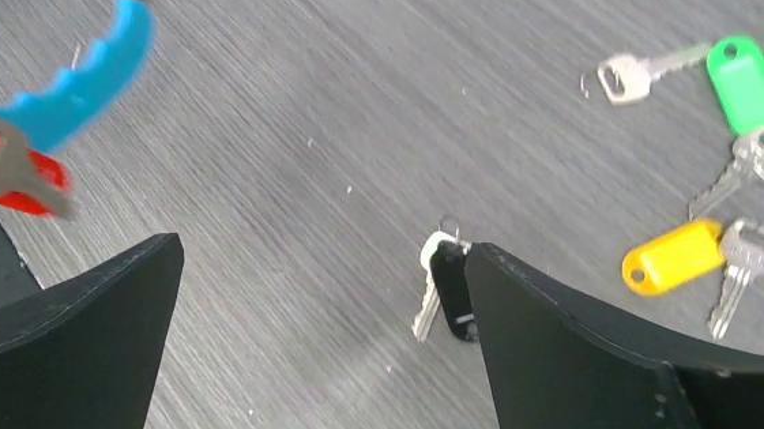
[request] In this gripper-camera view, which is closer to the fingertips: the orange-tagged key at [684, 252] or the plain silver key at [8, 170]?
[reply] the plain silver key
[request] As pictured, is the blue-tagged key at [51, 115] to the left or the right of the gripper fingers?
[reply] left
[request] relative to the orange-tagged key at [684, 252], is the blue-tagged key at [51, 115] down or up in the photo
[reply] up
